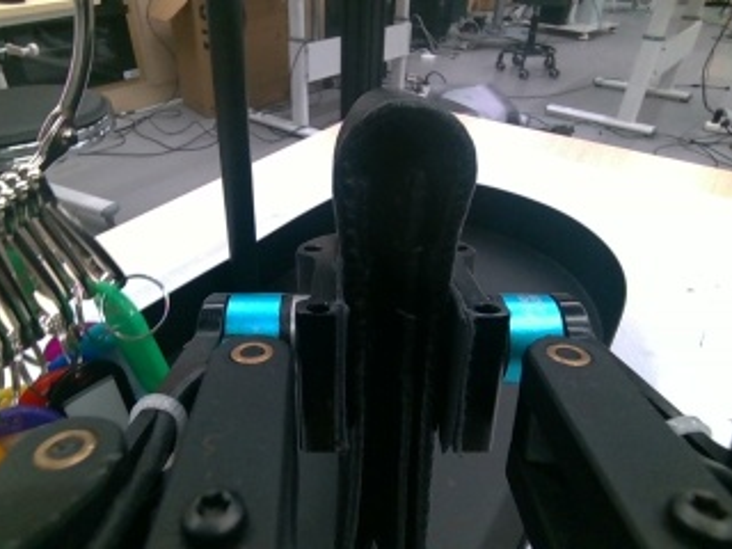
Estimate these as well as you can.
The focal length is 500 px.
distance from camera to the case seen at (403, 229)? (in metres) 0.079 m
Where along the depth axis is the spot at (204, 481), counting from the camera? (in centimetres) 4.8 cm
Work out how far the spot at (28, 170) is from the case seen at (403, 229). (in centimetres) 8.9 cm
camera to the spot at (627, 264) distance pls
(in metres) 0.290 m
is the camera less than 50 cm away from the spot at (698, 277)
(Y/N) Y
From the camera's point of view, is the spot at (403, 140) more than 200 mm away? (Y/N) N
